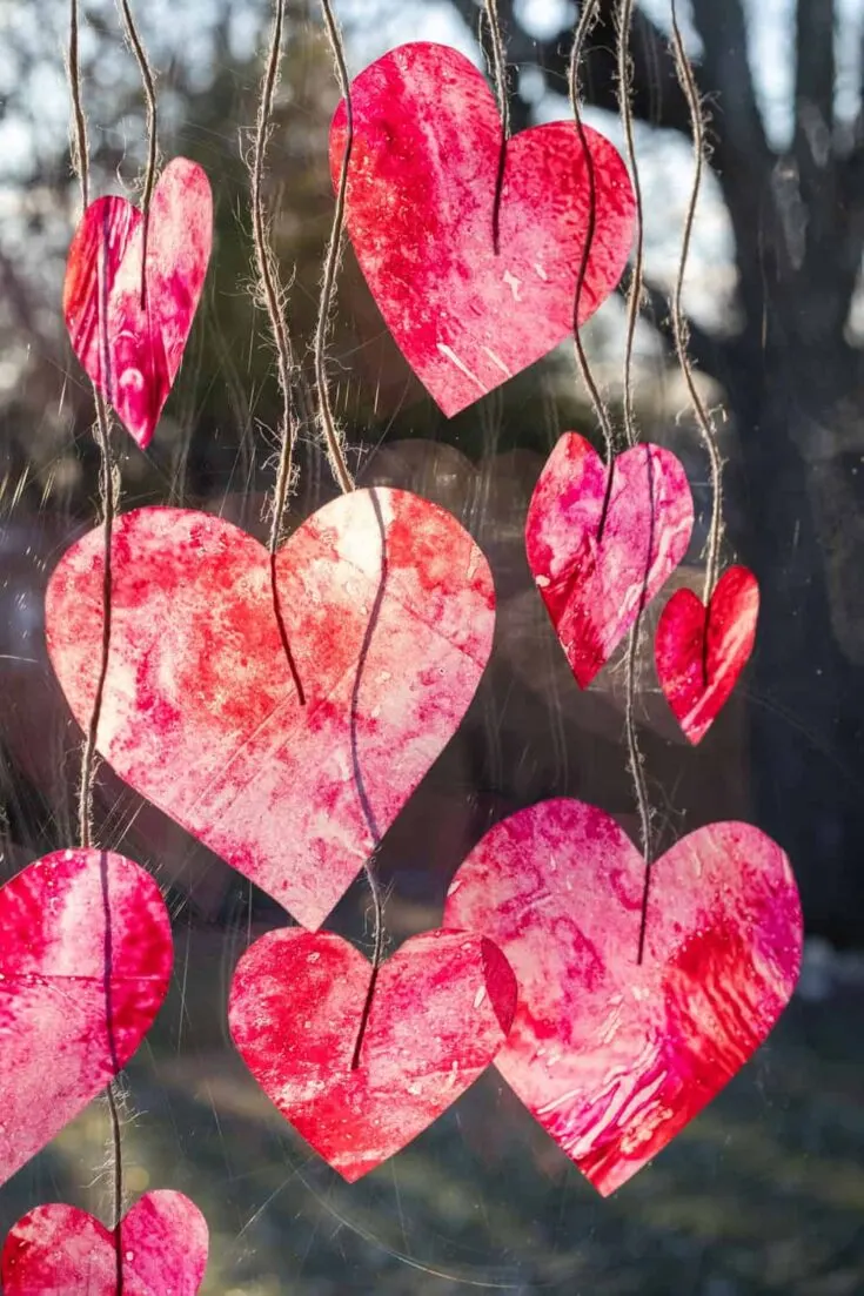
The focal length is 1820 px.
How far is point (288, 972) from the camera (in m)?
0.47
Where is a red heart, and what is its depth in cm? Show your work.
Location: (245, 691)
Endpoints: (61, 683), (481, 667)
Size in the image = √((481 − 61)² + (683 − 667)²) = 420 px
Physical size ≈ 10.5 cm
Distance = focal length × physical size ÷ size in the image = 1820 × 10.5 ÷ 420 = 45.5 cm
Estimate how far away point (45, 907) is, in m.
0.45
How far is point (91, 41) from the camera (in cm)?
45.6
